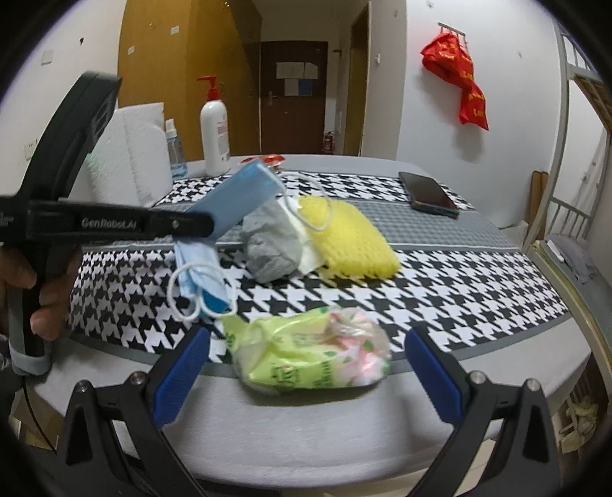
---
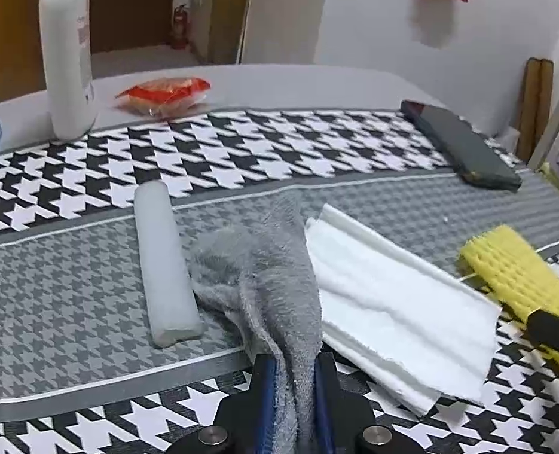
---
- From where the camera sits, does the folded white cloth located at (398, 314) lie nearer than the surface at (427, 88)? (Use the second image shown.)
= yes
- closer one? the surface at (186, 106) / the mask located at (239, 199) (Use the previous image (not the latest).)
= mask located at (239, 199)
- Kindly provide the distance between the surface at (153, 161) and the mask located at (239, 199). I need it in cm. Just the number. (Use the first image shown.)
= 23.1
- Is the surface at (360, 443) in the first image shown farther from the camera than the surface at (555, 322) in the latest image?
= no
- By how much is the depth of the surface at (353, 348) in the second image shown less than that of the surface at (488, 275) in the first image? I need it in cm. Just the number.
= 3.9
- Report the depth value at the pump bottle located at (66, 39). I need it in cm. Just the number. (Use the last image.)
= 22.0
